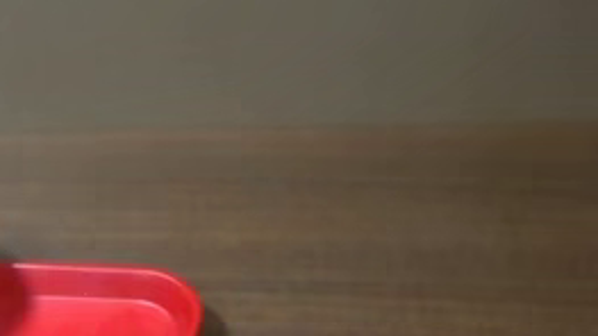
> Find the distance between the spot at <89, 32> and the camera.
23.5 in.
> Using depth, how far is the spot at <503, 150> from the spot at <123, 116>?
12.3 in.
> Distance from camera to the spot at <19, 39>: does it exceed 10 in?
Yes.
